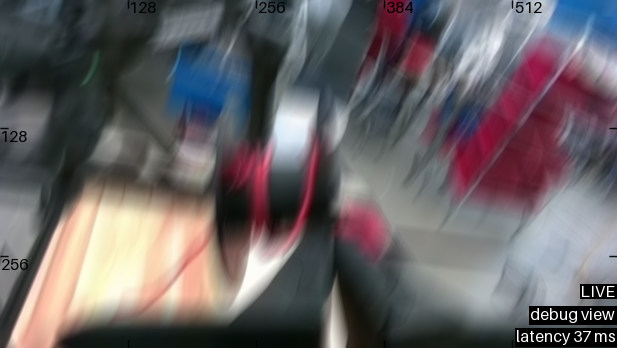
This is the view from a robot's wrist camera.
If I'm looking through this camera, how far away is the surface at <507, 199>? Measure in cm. 339 cm
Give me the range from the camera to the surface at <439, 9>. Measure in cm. 510 cm
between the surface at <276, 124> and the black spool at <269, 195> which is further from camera the surface at <276, 124>
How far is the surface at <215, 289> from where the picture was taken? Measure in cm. 60 cm
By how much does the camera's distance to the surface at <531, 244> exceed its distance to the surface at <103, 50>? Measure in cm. 306 cm
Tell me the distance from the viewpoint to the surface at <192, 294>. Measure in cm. 57 cm
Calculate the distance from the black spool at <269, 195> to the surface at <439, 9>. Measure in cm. 583 cm
